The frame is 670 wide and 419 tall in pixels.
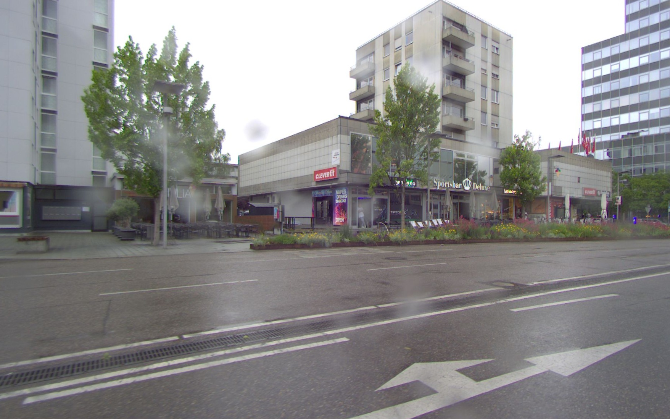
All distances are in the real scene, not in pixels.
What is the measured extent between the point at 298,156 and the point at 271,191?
21.9ft

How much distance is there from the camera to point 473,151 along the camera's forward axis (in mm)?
35708

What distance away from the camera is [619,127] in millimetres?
74600

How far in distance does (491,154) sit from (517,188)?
5302mm

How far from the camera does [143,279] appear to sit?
7.94 meters

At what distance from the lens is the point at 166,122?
17432 mm

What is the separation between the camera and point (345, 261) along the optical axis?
10904 millimetres

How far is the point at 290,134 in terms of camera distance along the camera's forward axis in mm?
32646

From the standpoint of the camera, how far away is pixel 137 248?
13.6m

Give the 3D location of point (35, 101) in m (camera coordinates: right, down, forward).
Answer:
(-20.90, -7.22, 27.13)

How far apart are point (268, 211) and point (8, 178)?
1543cm

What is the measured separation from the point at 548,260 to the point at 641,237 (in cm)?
1539

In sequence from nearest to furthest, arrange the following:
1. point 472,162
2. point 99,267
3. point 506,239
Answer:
1. point 99,267
2. point 506,239
3. point 472,162

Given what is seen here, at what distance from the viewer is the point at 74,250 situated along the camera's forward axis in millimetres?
12799

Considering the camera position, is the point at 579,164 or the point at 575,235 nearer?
the point at 575,235

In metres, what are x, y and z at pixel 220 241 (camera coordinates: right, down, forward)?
(-5.07, 1.36, 16.86)

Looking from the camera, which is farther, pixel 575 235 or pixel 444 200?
pixel 444 200

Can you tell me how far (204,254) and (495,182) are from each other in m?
33.7

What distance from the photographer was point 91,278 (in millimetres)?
8076

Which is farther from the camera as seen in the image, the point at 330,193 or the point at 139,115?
the point at 330,193

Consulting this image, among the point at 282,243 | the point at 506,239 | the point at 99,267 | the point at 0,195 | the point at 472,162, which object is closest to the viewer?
the point at 99,267

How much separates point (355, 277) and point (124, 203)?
55.7 ft

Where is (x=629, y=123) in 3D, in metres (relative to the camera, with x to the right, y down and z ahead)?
(58.82, -16.54, 73.07)
